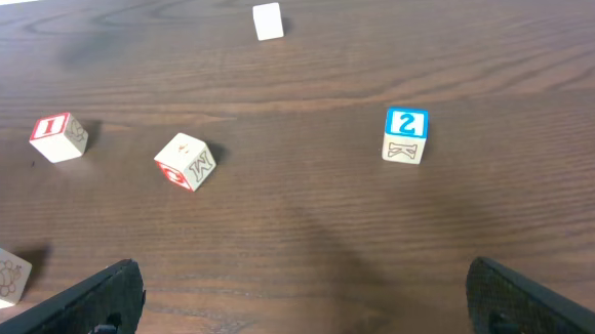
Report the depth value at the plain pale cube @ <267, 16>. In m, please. 0.386 m
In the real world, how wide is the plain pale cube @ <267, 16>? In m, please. 0.032 m
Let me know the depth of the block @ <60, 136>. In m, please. 0.288 m
